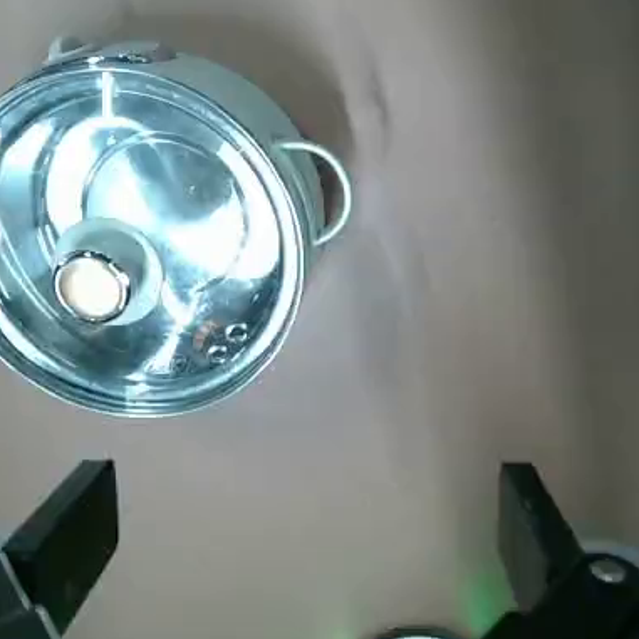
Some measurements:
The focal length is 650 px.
Prompt: Please say distance from gripper finger tip until the lid at pixel (121,242).
A: 284 millimetres
B: 471 millimetres
C: 781 millimetres
Response: A

Prompt: What's the lateral misalignment of the handle at pixel (289,146) relative to the jaws?
A: left 37 millimetres
B: right 37 millimetres
Response: A

